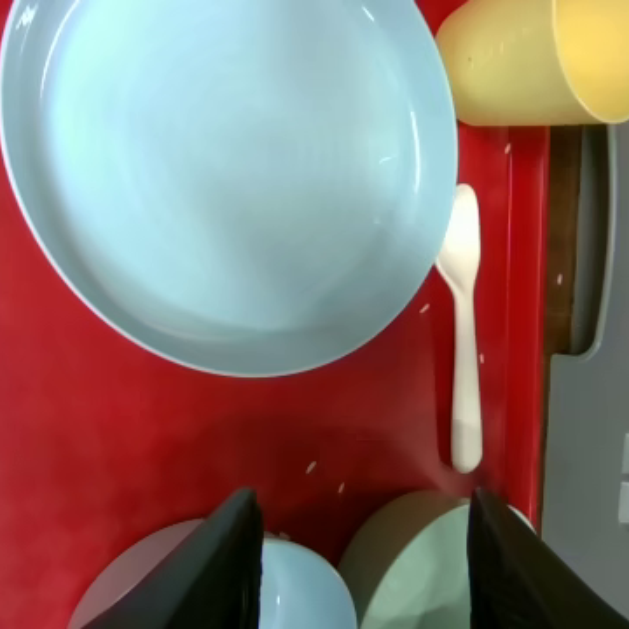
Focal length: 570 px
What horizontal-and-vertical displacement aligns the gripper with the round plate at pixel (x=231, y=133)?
Adjust 5.5 centimetres to the left and 3.8 centimetres up.
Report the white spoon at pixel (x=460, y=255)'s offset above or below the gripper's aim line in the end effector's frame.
In the end effector's frame, the vertical correction needed to align with the white spoon at pixel (x=460, y=255) is 2.8 centimetres down.
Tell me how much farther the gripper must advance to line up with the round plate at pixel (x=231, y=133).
16.6 centimetres forward.
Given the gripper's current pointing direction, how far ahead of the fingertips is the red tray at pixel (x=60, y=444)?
9.7 centimetres forward.
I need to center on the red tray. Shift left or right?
I'd say left.
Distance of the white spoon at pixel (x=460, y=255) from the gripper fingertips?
My estimate: 21.1 centimetres.
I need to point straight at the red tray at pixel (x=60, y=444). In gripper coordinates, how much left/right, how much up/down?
Aligning the claw with the red tray at pixel (x=60, y=444) in the end effector's frame takes 11.5 centimetres to the left and 6.3 centimetres down.
